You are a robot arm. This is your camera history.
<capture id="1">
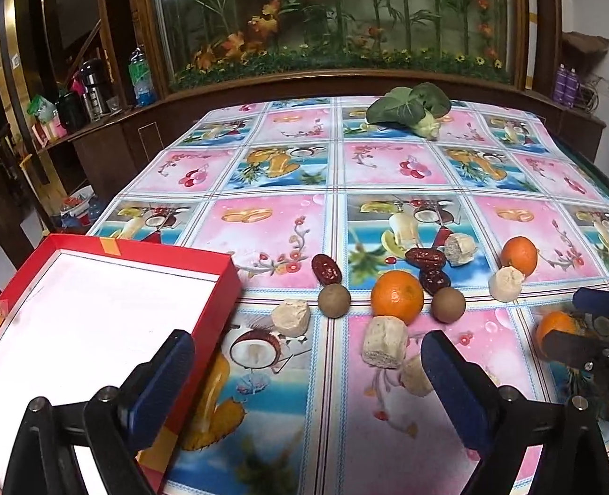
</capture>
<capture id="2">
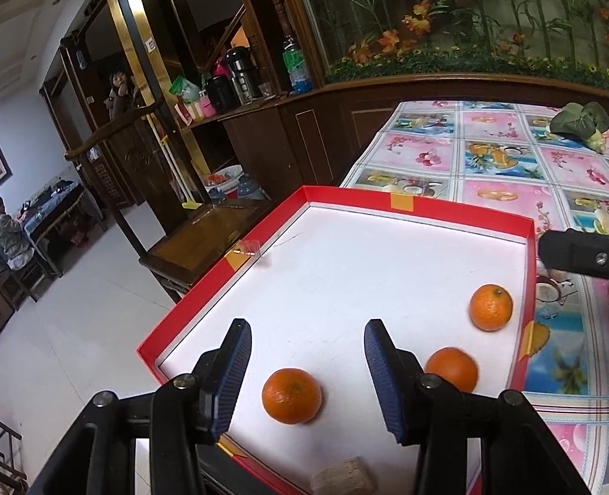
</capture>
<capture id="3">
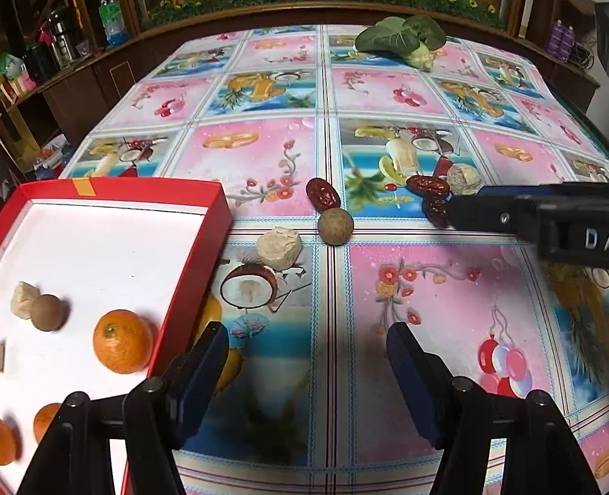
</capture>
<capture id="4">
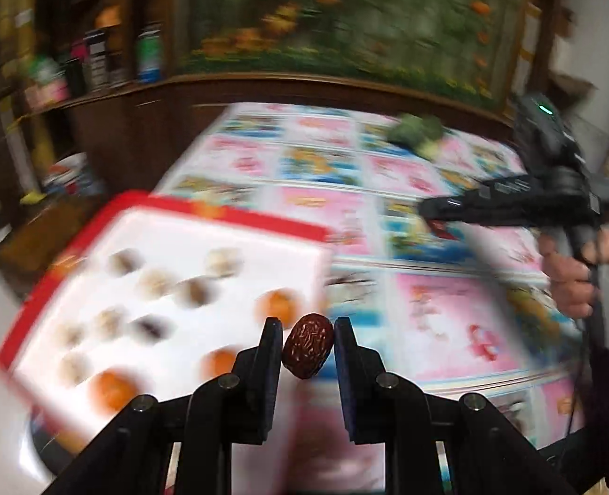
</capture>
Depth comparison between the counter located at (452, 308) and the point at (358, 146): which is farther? point at (358, 146)
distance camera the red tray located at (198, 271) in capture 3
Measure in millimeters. 144
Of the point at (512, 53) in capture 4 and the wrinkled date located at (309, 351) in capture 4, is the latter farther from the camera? no
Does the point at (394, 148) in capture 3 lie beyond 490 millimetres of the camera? no
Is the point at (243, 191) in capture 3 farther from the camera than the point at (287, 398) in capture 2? yes
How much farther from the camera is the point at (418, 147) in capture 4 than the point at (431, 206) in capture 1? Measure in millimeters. 287
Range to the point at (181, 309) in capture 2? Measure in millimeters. 241
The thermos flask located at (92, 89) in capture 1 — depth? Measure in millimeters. 1163
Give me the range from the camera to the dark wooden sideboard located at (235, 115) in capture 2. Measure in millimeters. 1485
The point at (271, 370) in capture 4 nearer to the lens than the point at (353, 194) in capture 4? yes
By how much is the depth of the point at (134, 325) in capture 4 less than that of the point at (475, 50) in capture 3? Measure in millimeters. 187
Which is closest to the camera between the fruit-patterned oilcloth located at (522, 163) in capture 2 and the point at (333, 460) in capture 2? point at (333, 460) in capture 2
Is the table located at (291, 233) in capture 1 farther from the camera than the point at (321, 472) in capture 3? yes
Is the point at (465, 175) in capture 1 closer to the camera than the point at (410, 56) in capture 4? yes
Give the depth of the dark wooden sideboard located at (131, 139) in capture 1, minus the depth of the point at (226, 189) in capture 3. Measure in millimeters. 980
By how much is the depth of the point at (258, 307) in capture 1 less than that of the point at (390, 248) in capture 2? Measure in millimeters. 53
